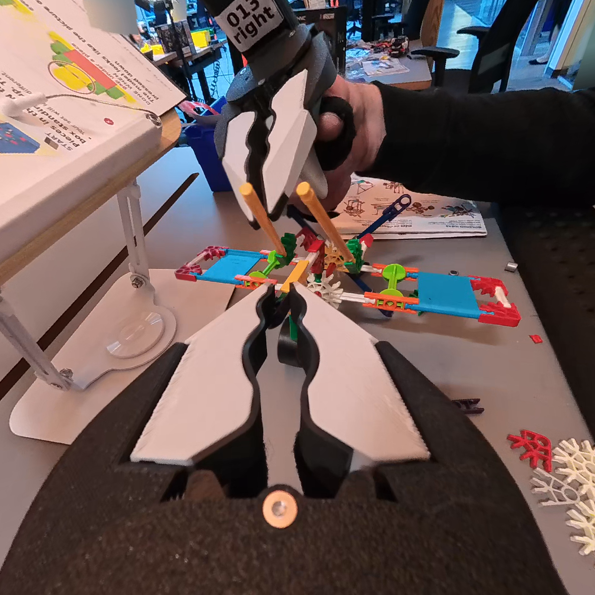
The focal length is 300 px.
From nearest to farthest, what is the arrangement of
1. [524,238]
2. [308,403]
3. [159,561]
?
[159,561], [308,403], [524,238]

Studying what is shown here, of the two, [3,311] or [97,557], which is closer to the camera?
[97,557]

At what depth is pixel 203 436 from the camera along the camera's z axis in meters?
0.064

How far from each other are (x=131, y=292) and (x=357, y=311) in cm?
27.6

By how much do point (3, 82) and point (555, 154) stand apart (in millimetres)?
474

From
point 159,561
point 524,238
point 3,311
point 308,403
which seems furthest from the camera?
point 524,238

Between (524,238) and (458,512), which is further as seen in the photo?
(524,238)

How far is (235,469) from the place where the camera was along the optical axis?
0.223ft

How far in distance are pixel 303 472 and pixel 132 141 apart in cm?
27.1

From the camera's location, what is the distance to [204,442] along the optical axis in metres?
0.063

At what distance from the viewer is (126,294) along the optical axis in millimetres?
365

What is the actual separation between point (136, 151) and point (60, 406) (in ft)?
0.771

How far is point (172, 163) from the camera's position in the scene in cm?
68.3

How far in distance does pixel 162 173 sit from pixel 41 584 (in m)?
0.723

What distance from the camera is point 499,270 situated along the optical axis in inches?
13.28

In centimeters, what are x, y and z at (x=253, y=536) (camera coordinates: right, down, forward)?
(-0.7, 3.8, 4.5)

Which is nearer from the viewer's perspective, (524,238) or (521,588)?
(521,588)

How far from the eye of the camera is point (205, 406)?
2.81 inches

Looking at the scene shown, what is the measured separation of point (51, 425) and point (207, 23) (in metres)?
5.013

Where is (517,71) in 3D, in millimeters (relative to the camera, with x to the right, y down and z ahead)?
(2410, -2470, 3600)

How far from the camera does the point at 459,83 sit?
6.043ft

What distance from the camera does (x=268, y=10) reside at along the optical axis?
0.216 meters

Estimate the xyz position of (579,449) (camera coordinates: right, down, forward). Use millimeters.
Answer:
(192, 106, 206)
